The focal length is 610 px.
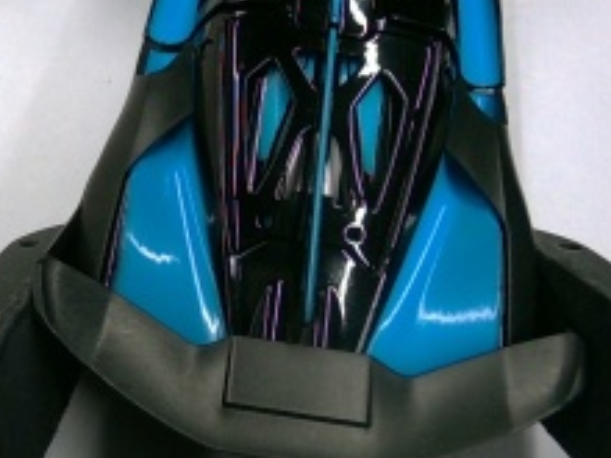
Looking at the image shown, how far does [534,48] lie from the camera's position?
14.4cm

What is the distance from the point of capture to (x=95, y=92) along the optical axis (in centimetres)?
12.5

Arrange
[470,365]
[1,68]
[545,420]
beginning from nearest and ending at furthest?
[470,365], [545,420], [1,68]

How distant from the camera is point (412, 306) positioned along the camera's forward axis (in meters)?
0.07

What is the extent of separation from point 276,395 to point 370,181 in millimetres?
30

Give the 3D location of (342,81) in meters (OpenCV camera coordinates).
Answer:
(0.005, -0.019, 0.080)

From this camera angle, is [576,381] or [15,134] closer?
[576,381]

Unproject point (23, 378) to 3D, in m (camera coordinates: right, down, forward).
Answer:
(-0.033, 0.018, 0.067)

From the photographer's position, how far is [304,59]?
0.08m

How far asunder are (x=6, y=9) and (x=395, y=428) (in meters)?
0.13

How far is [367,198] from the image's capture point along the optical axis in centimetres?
7.7

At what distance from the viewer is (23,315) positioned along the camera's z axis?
6.8cm

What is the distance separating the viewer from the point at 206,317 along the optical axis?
0.07 meters

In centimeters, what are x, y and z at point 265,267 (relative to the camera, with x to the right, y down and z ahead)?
(-0.5, 0.5, 7.3)

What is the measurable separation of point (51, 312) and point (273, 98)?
0.127ft

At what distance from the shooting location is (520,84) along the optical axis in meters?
0.14

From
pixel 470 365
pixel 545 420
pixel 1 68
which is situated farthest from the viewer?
pixel 1 68

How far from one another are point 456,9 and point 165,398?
68mm

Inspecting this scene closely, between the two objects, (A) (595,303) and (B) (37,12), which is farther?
(B) (37,12)

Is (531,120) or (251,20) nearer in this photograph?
(251,20)

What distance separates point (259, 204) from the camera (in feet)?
0.25

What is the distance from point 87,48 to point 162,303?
0.08m

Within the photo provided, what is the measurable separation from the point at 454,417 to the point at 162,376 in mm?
31
